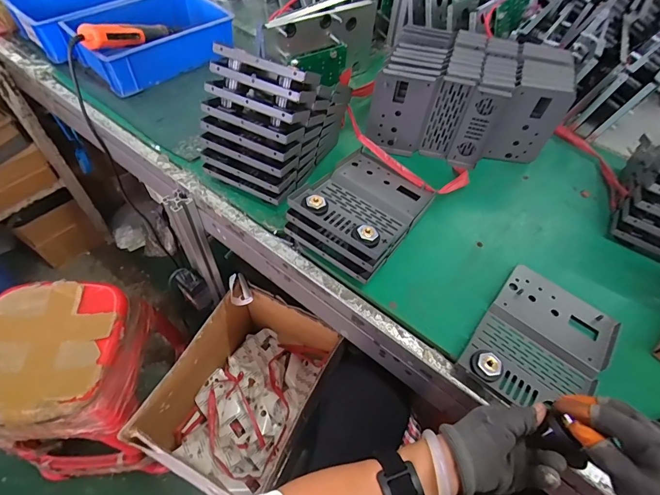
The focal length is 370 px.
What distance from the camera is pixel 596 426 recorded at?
0.327 metres

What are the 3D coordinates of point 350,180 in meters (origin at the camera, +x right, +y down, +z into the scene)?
(0.032, -0.107, 0.594)

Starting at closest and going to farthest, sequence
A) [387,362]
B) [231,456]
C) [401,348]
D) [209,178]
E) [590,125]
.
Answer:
1. [401,348]
2. [387,362]
3. [209,178]
4. [590,125]
5. [231,456]

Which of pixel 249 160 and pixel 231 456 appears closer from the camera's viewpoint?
pixel 249 160

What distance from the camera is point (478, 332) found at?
0.503 m

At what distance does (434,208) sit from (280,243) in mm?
258

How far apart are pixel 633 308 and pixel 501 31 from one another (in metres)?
0.644

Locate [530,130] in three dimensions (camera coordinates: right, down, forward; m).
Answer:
(0.352, -0.206, 0.646)

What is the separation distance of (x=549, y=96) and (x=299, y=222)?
449 millimetres

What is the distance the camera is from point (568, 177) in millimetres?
720

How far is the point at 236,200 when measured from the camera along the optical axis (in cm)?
61.0

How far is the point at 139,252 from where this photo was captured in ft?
4.672

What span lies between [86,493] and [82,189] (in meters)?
0.879

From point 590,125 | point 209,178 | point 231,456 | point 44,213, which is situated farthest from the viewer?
point 44,213

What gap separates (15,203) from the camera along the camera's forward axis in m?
1.074

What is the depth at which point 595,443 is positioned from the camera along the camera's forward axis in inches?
12.83

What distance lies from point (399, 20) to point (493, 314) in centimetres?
70.9

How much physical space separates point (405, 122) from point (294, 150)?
221 mm

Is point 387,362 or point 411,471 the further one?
point 387,362

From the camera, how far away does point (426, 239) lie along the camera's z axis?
1.921 ft

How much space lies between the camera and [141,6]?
0.829m

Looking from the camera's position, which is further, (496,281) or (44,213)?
(44,213)

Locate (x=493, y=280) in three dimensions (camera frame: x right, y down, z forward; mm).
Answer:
(247, 49, 556)
